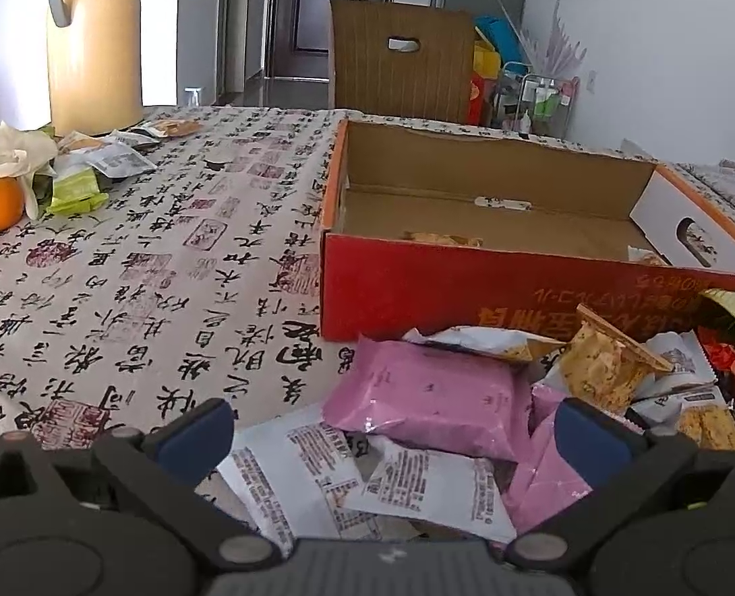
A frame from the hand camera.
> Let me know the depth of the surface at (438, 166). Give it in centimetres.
Around 45.8 cm
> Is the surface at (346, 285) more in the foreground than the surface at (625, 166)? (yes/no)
Yes
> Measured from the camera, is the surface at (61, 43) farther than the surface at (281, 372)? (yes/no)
Yes
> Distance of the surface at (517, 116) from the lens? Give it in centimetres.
Around 204.6 cm
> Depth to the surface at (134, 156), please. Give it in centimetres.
Around 47.4 cm
